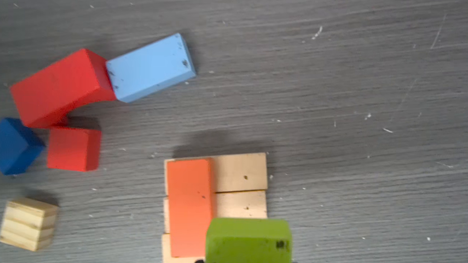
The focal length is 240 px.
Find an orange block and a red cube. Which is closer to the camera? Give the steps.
Orange block: pixel (190, 175), depth ≈ 16.1 cm
Red cube: pixel (74, 145), depth ≈ 18.3 cm
Comparison: 16.1 < 18.3
Closer to the camera: orange block
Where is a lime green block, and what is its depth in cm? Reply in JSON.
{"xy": [248, 244], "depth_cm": 8.1}
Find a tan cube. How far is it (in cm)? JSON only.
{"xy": [30, 216], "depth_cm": 18.5}
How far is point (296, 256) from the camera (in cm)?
18.3
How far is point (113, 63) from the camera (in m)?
0.182
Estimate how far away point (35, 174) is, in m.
0.201
